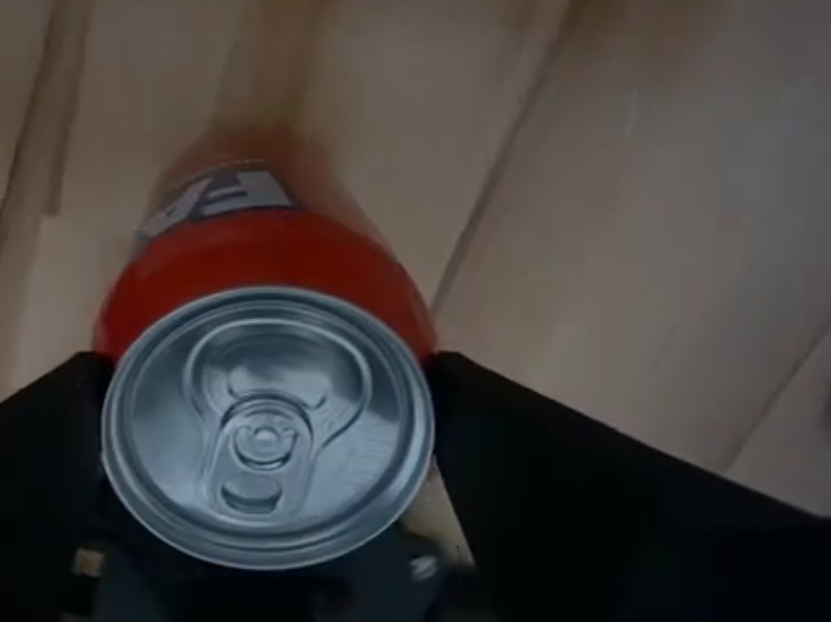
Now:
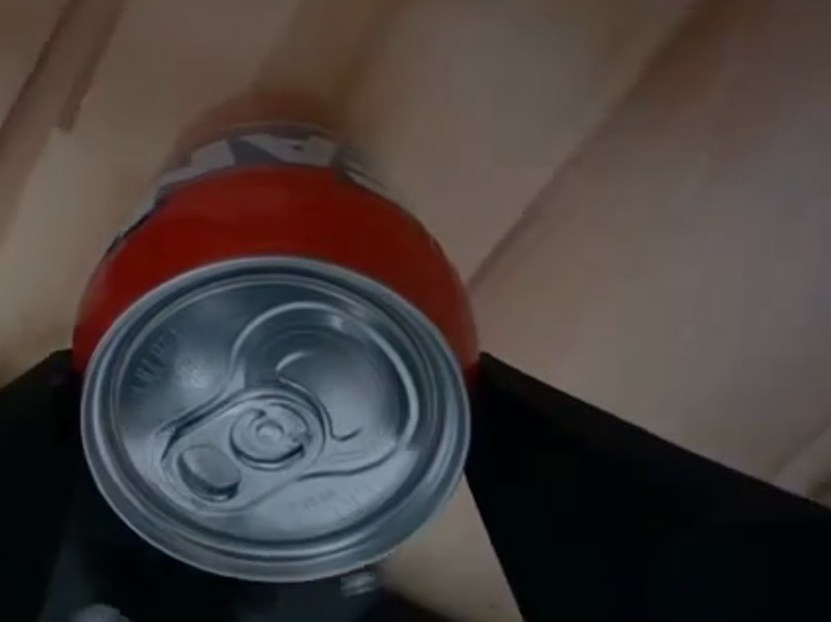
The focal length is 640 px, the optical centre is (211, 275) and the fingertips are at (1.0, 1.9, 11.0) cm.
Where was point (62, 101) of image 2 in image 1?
[44, 191]
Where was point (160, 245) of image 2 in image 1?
[136, 300]
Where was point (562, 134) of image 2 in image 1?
[496, 108]
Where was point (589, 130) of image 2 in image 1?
[523, 94]
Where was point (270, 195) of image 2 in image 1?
[223, 239]
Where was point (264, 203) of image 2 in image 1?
[218, 247]
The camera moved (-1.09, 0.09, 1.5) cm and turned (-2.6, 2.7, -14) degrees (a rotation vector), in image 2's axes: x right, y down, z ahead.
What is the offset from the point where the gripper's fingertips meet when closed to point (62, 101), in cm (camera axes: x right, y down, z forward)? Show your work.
Same point in image 1: (44, 191)
Lens distortion: small
Corrected for the turn = (44, 191) rotated by (2.6, -2.7, 14) degrees = (40, 118)
Parallax in x = 40 - 62 = -22 px
Pixels from centre = 40 - 211 = -171 px
Depth = (focal length * move right - pixels from centre * move ahead) / parallax = (640 * (-1.09) - (-171) * 1.5) / (-22) = (-697.6 - (-256.5)) / (-22) = -441.1 / (-22) = 20.1 cm
Right of the camera = (x - centre x) * depth / focal length = (62 - 211) * 20.1 / 640 = -4.7 cm
Down from the camera = (y - centre y) * depth / focal length = (101 - 275) * 20.1 / 640 = -5.5 cm
From the fingertips = (right, down, depth) - fingertips = (-4.7, -5.5, 20.1) - (1.0, 1.9, 11.0) = (-5.7, -7.4, 9.1) cm
If I closed now, would that point be between the fingertips? no
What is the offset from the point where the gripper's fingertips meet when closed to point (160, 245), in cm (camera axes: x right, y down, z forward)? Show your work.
Same point in image 1: (136, 300)
Lens distortion: small
Corrected for the turn = (136, 300) rotated by (2.6, -2.7, 14) degrees = (105, 249)
Parallax in x = 105 - 160 = -55 px
Pixels from centre = 105 - 211 = -106 px
Depth = (focal length * move right - pixels from centre * move ahead) / parallax = (640 * (-1.09) - (-106) * 1.5) / (-55) = (-697.6 - (-159)) / (-55) = -538.6 / (-55) = 9.8 cm
Right of the camera = (x - centre x) * depth / focal length = (160 - 211) * 9.8 / 640 = -0.8 cm
Down from the camera = (y - centre y) * depth / focal length = (245 - 275) * 9.8 / 640 = -0.5 cm
From the fingertips = (right, down, depth) - fingertips = (-0.8, -0.5, 9.8) - (1.0, 1.9, 11.0) = (-1.8, -2.4, -1.2) cm
If I closed now, would that point be between the fingertips? no
